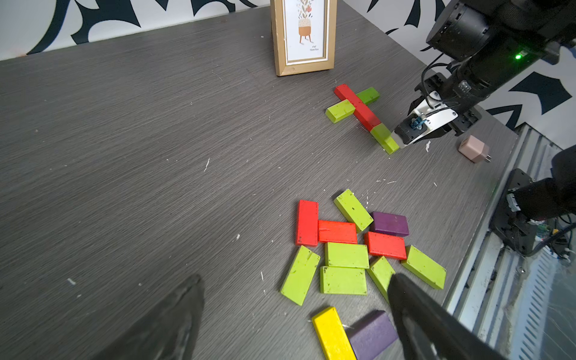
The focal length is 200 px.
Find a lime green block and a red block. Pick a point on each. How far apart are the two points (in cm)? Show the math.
Lime green block: pixel (424, 268), depth: about 29.0 cm
Red block: pixel (385, 245), depth: about 29.2 cm
Difference in the image plane: about 6.4 cm
Depth difference = 29.2 - 29.0 = 0.2 cm
Total distance = sqrt(difference in the image plane^2 + depth difference^2) = sqrt(6.4^2 + 0.2^2) = 6.4 cm
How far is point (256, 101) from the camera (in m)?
0.397
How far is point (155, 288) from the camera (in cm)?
23.0
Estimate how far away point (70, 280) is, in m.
0.219
